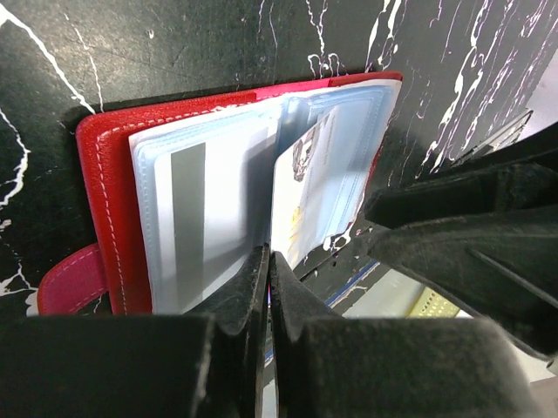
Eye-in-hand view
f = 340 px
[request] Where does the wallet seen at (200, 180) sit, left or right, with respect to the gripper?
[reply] Left
